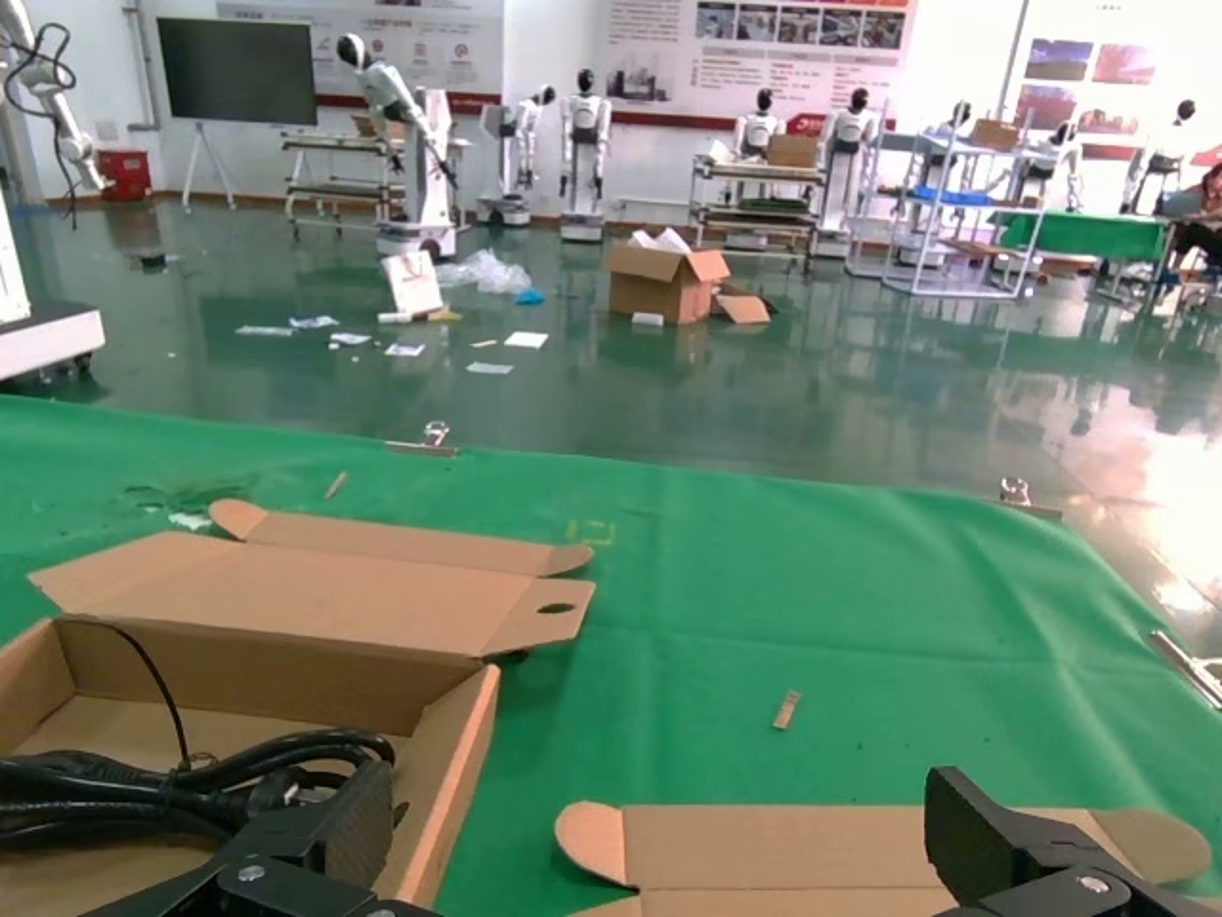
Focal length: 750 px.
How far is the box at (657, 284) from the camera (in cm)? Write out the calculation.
True size ≈ 55.8 cm
Edge pixels: (612, 280), (710, 289)
Apparent size = √((710 - 612)² + (289 - 280)²) = 98 px
Depth = focal length × true size / apparent size = 750 × 55.8 / 98 = 427.0 cm
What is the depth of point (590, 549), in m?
0.586
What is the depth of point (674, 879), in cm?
33.5
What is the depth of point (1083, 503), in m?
2.483
